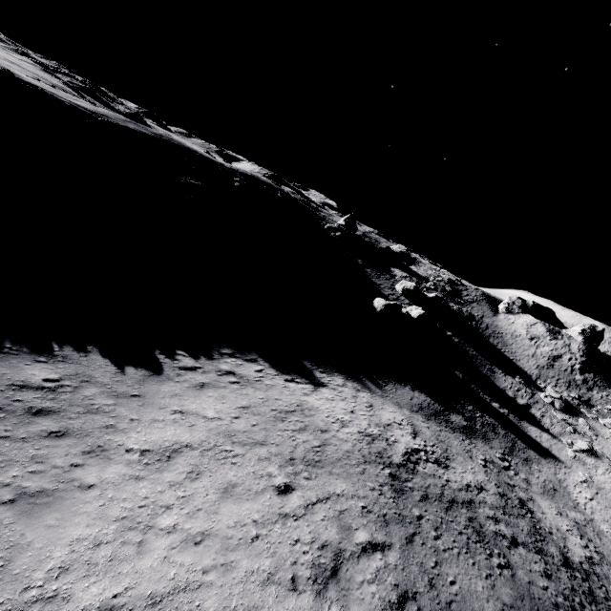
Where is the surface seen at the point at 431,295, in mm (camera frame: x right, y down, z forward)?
(16335, -1304, 39750)

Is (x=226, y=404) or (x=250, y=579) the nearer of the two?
(x=250, y=579)

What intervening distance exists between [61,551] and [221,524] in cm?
367

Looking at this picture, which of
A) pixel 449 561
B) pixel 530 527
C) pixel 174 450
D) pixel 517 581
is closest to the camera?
pixel 174 450

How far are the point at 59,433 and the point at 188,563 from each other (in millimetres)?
5308

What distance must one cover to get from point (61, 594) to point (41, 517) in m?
1.79

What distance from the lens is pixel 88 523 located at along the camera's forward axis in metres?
7.50

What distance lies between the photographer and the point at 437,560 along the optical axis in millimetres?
11094

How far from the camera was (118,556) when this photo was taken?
7168mm

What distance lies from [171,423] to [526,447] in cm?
2931

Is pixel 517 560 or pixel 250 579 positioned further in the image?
pixel 517 560

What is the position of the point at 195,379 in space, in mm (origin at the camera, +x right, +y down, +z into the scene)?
(-5047, 3387, 13984)

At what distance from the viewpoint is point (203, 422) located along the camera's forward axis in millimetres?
11938

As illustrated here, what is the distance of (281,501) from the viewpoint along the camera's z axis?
1027 centimetres

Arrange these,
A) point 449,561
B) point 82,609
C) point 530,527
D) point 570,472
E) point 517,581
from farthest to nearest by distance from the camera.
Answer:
1. point 570,472
2. point 530,527
3. point 517,581
4. point 449,561
5. point 82,609

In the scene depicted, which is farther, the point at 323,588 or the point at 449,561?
the point at 449,561

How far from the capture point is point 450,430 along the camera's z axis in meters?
23.2

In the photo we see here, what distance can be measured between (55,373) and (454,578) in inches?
622

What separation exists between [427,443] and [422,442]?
1.58 feet

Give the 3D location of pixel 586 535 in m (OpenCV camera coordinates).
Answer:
(17.77, 14.51, 19.31)

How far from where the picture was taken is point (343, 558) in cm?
948

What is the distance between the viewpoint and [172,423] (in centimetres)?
1126

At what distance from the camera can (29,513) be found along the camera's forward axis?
7.16 m
